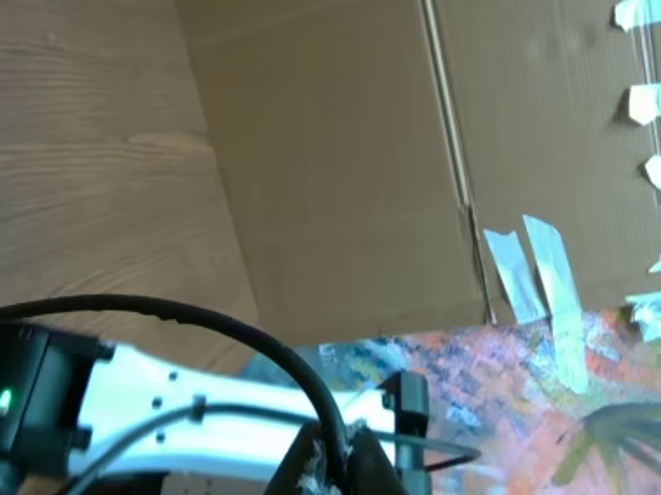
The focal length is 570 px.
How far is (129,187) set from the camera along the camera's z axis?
818 millimetres

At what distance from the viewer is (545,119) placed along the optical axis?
3.013 feet

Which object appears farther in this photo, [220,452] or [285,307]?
[285,307]

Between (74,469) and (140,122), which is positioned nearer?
(74,469)

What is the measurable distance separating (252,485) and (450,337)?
66.6cm

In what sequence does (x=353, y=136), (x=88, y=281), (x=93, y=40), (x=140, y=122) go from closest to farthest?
(x=88, y=281)
(x=93, y=40)
(x=140, y=122)
(x=353, y=136)

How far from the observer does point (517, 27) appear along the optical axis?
0.897m

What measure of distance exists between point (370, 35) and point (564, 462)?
859mm

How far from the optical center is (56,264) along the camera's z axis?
2.183ft

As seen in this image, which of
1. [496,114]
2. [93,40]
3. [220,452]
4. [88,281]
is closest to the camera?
[220,452]

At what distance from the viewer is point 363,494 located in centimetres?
6.8

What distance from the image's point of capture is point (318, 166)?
103.4 centimetres

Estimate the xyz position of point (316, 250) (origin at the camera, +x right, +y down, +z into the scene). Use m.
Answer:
(-0.025, 0.005, 1.072)

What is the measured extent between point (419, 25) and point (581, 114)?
0.302 m

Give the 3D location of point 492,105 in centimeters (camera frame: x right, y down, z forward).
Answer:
(27.0, -23.6, 93.4)

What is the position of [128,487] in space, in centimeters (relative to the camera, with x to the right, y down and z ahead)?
(-19.0, 22.6, 53.5)

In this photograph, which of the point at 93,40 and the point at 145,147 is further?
the point at 145,147

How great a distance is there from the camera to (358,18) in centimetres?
95.6

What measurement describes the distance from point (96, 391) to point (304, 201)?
2.519ft

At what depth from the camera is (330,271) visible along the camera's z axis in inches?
42.36

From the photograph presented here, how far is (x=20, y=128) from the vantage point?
2.133 feet

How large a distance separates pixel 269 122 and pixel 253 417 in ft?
2.542

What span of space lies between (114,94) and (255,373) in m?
0.551
